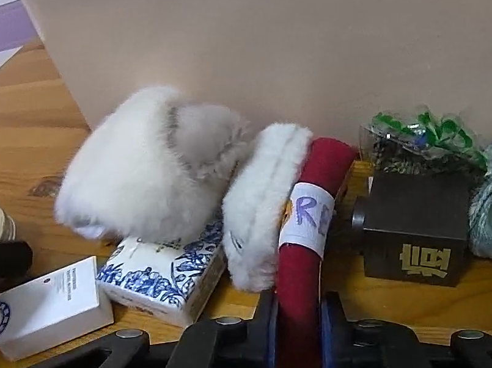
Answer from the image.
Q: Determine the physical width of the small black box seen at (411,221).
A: 4.4 centimetres.
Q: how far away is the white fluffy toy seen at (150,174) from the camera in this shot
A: 15.5 centimetres.
